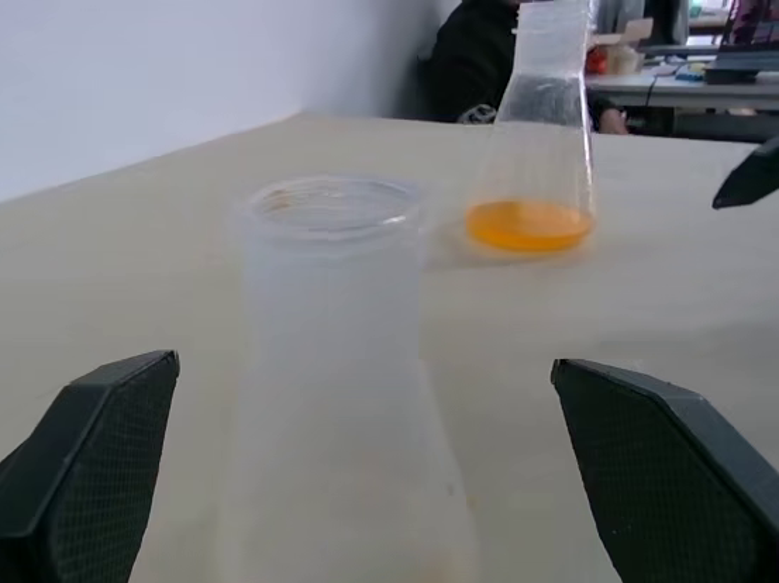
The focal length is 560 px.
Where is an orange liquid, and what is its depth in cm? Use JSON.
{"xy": [512, 224], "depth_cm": 40.4}
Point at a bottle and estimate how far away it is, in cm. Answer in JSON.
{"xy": [533, 199], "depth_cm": 39.6}
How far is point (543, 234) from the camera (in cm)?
40.0
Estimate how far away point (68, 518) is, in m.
0.06
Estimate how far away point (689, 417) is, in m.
0.07
